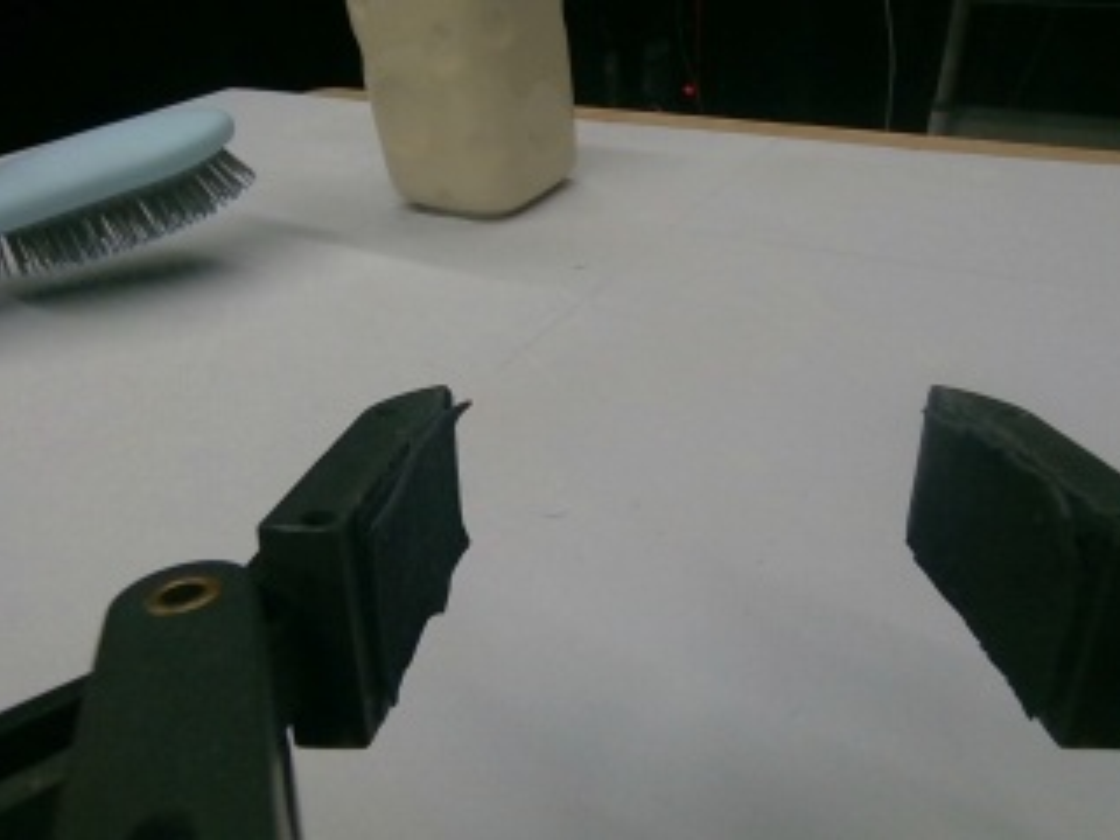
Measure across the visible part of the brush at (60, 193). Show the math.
Physical size ≈ 4.9 cm
Edge pixels: (47, 145), (80, 263)
Size in pixels = sqrt((80 - 47)^2 + (263 - 145)^2) = 123 px
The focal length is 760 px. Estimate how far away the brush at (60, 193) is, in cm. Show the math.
Distance from the camera = focal length * physical size / size in pixels = 760 * 4.9 / 123 = 30.3 cm
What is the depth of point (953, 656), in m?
0.16
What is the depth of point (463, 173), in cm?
35.9
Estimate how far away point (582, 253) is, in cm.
33.8
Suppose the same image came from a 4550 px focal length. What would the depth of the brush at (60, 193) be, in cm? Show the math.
Distance from the camera = focal length * physical size / size in pixels = 4550 * 4.9 / 123 = 181.3 cm
